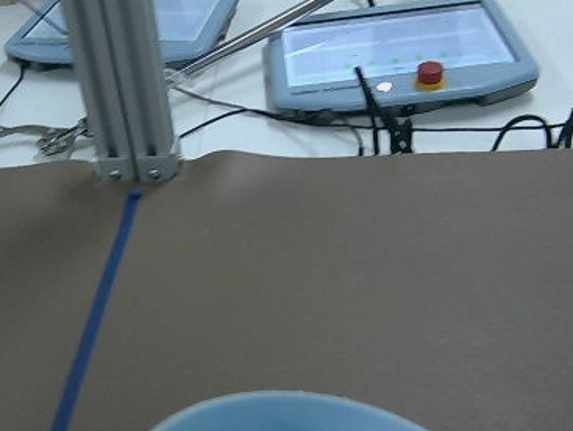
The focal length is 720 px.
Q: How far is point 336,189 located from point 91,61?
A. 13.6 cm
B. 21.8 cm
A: B. 21.8 cm
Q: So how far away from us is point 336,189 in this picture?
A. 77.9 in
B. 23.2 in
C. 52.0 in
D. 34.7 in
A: B. 23.2 in
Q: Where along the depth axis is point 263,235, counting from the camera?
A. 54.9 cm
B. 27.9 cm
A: A. 54.9 cm
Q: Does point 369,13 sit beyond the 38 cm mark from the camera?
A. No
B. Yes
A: B. Yes
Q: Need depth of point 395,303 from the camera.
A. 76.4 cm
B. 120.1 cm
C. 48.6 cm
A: C. 48.6 cm
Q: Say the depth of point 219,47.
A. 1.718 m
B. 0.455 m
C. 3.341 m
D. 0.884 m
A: D. 0.884 m
